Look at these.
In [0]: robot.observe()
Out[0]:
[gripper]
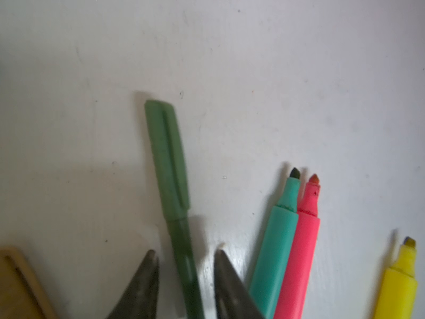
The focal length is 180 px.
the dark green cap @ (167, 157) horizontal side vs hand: left
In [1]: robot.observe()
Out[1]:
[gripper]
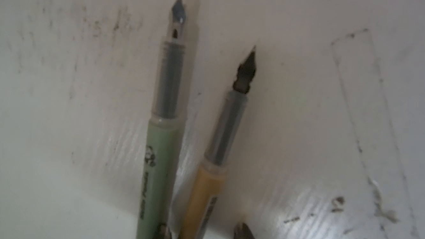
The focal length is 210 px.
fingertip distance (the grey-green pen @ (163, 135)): 5cm
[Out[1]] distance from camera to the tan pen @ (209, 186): 9cm
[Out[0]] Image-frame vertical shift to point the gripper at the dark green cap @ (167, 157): up
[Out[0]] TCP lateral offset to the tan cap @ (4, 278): left: 8cm
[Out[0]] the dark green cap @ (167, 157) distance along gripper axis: 2cm
